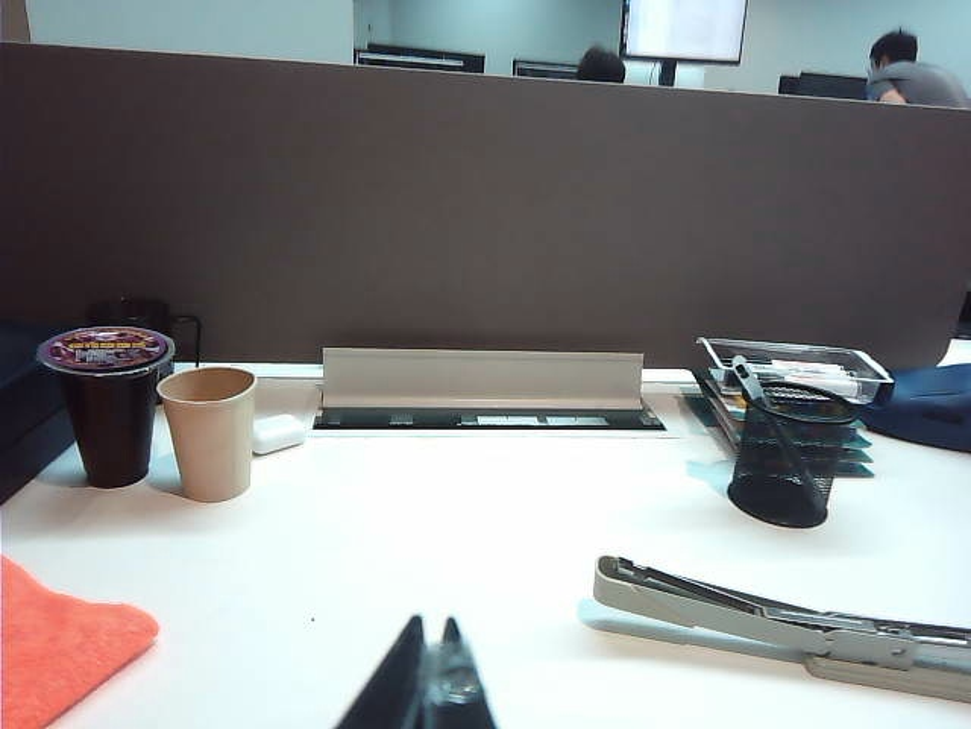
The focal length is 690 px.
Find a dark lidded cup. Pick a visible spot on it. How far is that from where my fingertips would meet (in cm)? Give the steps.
Where the fingertips would meet: pixel (431, 642), depth ≈ 9.5 cm
Dark lidded cup: pixel (108, 403), depth ≈ 52.6 cm
Ahead = object depth - fingertip depth = 52.6 - 9.5 = 43.1 cm
Right of the fingertips ≈ -28.7 cm
Down from the fingertips ≈ -1.0 cm
Total distance = √(ahead² + right² + down²) = √(43.1² + (-28.7)² + (-1.0)²) = 51.8 cm
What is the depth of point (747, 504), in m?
0.595
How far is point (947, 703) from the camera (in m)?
0.402
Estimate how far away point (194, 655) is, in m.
0.405
